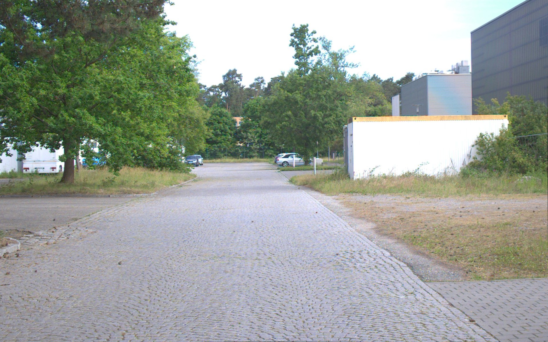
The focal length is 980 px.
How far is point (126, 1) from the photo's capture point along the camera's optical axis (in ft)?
60.9

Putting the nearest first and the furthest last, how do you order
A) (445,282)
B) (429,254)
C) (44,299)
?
(44,299)
(445,282)
(429,254)

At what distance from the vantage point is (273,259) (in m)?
13.9

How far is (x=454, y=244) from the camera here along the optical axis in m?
15.6

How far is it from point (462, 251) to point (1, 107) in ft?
98.4

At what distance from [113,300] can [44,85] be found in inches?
1338

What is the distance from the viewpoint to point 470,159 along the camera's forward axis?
125 feet

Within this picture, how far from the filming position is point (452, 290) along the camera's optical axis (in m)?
10.8

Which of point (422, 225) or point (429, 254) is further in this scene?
point (422, 225)

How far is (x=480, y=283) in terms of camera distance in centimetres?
1128

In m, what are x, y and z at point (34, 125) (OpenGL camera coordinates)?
(-8.91, 1.57, -36.74)

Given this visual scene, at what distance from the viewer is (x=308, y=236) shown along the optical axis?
56.9 feet

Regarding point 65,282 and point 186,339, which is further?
point 65,282

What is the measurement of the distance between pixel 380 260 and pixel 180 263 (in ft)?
9.04

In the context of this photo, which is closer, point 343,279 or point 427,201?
point 343,279

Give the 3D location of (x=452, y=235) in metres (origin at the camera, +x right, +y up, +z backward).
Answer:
(3.12, -1.17, -16.96)

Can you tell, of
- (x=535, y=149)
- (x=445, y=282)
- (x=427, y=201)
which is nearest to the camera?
(x=445, y=282)

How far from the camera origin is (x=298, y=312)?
9252 millimetres

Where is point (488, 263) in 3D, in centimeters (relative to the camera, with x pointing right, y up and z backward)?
(288, -127, -1302)

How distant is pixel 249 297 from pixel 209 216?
1305 cm

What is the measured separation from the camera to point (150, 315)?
920cm

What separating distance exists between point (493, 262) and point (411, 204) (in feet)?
43.2

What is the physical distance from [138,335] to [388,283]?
3.86 metres
